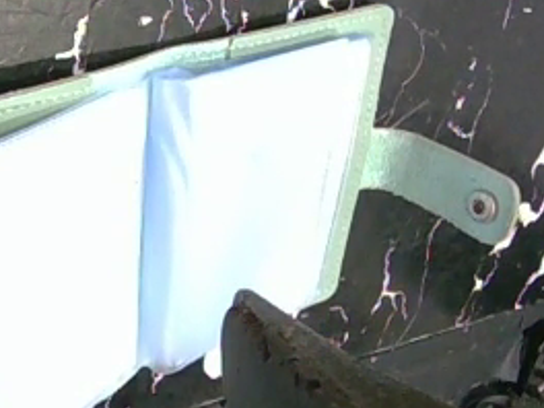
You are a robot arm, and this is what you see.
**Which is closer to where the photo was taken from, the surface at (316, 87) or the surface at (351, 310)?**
the surface at (316, 87)

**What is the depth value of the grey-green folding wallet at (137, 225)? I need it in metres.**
0.239 m

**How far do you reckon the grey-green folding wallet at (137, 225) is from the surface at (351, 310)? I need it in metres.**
0.123 m

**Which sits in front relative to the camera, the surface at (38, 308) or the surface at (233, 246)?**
the surface at (38, 308)

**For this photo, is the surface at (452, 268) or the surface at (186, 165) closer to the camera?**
the surface at (186, 165)

